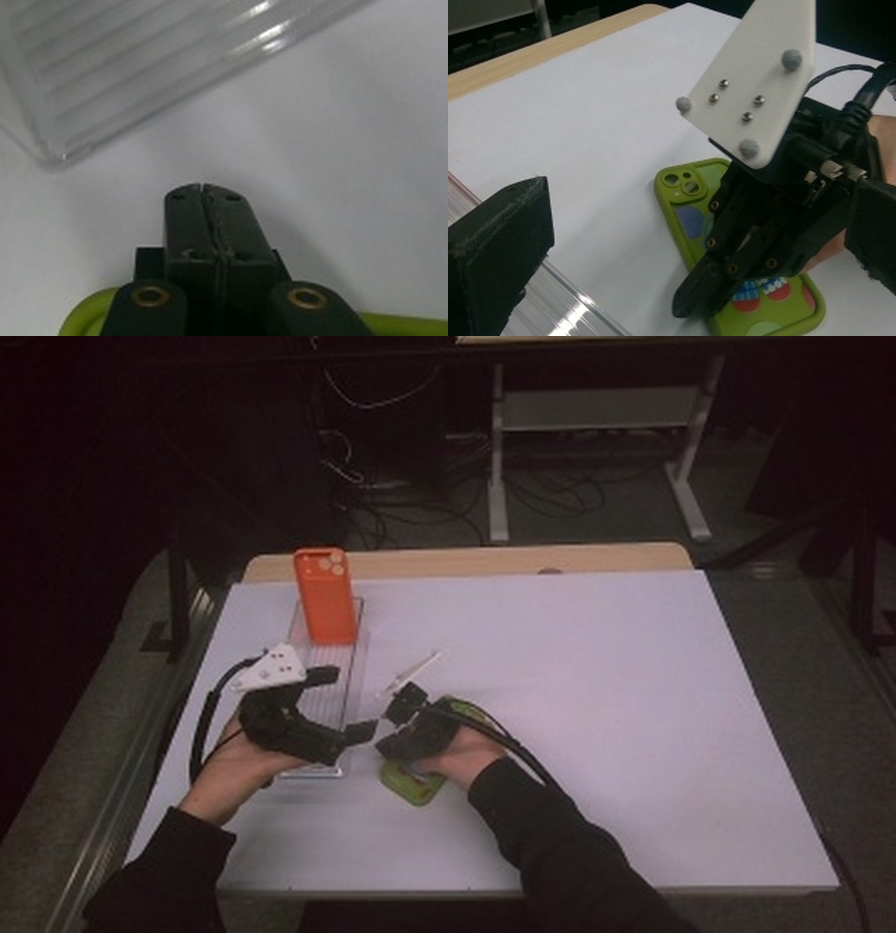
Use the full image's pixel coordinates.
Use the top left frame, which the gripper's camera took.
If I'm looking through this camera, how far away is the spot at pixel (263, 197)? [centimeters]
~12.6 centimeters
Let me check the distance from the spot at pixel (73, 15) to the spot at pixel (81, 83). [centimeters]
~3.1 centimeters
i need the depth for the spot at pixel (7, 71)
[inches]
~6.0 inches
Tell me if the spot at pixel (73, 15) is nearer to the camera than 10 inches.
Yes
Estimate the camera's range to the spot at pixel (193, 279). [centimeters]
~7.5 centimeters
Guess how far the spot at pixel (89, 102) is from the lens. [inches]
~5.7 inches
